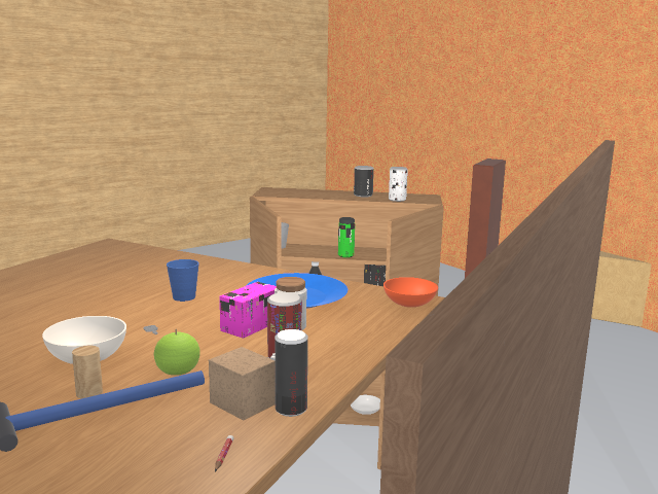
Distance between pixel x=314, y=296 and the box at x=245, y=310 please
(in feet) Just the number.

0.9

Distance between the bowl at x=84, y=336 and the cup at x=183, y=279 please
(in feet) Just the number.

1.0

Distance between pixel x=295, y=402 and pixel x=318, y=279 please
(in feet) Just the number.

2.2

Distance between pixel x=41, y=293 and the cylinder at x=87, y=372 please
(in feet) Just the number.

1.9

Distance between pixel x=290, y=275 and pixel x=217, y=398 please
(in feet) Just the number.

2.1

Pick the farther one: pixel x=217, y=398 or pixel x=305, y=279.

pixel x=305, y=279

